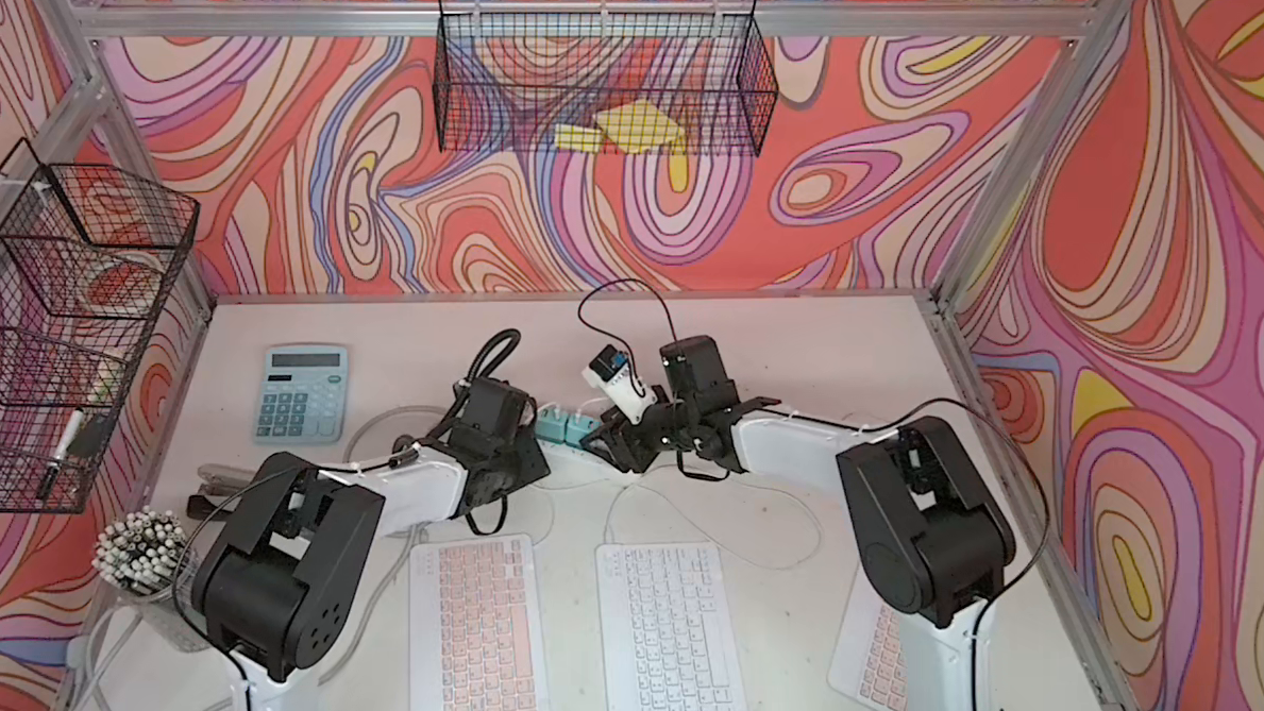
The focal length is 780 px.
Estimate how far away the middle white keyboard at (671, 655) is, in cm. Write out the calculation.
Opposite edges: (604, 661), (738, 649)
Actual size ≈ 15.3 cm
Size in the image = √((738 − 604)² + (661 − 649)²) = 135 px
Depth = focal length × actual size / size in the image = 780 × 15.3 / 135 = 88.4 cm
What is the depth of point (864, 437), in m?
0.627
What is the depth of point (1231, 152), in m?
0.753
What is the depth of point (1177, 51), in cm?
81.8
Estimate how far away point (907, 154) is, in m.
1.090
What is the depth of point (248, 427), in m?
1.065
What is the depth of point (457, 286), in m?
1.261
